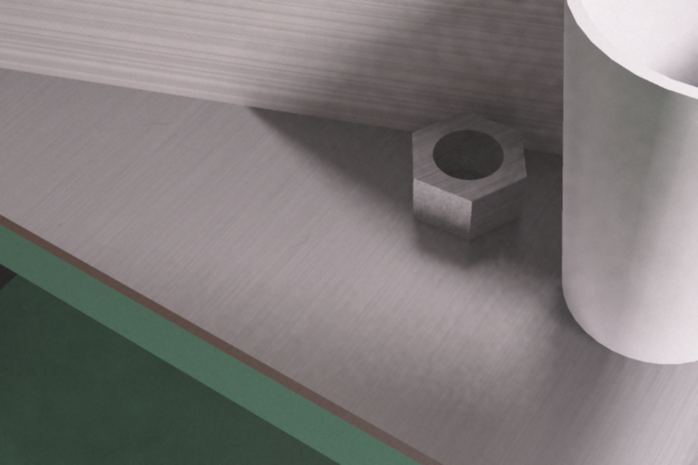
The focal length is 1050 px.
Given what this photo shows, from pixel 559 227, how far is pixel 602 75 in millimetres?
103

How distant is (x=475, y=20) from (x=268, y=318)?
0.10m

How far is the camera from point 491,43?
0.30 m

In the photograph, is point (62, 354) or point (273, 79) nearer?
point (273, 79)

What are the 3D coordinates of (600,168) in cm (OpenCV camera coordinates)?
(5.5, -1.4, 23.0)

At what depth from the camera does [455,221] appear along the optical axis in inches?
11.90

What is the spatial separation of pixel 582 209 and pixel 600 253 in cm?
1.2

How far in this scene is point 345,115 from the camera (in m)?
0.34

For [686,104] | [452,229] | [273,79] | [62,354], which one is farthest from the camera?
[62,354]

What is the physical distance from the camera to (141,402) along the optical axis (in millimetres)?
1023

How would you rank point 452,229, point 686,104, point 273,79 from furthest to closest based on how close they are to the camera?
1. point 273,79
2. point 452,229
3. point 686,104

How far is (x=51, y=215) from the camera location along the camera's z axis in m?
0.32

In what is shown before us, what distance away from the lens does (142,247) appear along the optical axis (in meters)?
0.31

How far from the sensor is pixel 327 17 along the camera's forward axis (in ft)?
1.02

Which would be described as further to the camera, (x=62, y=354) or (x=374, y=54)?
(x=62, y=354)

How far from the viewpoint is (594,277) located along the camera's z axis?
0.857ft

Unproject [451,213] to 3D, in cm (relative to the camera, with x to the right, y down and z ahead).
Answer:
(2.9, -0.6, 30.1)

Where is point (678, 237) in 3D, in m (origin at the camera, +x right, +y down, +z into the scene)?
(0.072, 0.001, 0.230)

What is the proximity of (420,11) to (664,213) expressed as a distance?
0.11 meters

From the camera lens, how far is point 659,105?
20.2cm

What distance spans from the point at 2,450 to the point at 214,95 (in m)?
0.75

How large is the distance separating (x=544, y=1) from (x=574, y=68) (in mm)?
70

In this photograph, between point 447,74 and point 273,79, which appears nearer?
point 447,74
